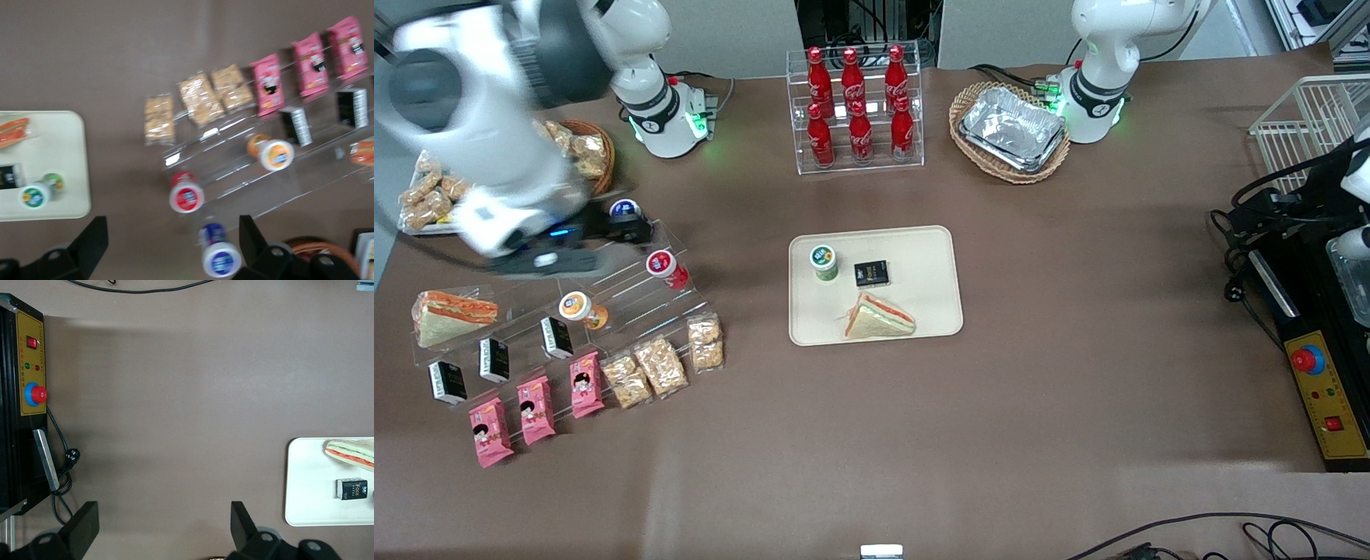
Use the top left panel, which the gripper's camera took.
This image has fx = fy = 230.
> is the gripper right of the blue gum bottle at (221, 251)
no
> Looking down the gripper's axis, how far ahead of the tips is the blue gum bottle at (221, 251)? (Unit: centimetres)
18.7 cm
